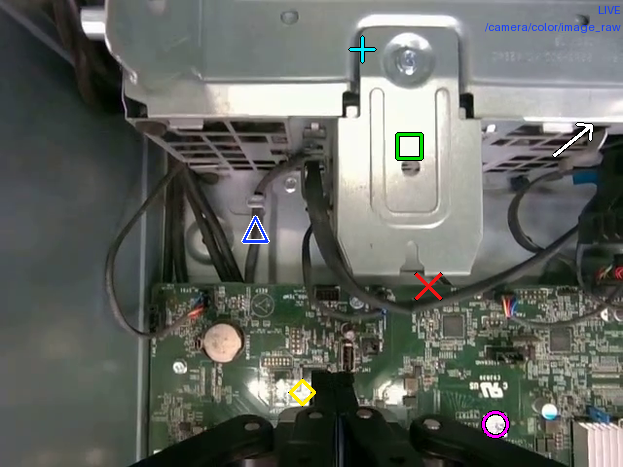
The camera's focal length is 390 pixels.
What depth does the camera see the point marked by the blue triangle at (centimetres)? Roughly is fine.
22 cm
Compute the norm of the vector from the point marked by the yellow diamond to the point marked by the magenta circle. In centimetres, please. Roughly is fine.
10 cm
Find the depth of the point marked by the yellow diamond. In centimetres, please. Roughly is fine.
20 cm
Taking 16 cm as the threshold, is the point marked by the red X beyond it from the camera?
yes
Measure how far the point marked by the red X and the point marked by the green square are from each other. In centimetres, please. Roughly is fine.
10 cm
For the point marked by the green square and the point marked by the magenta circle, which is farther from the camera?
the point marked by the magenta circle
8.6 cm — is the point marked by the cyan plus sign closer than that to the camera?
no
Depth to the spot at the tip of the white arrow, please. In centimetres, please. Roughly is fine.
14 cm
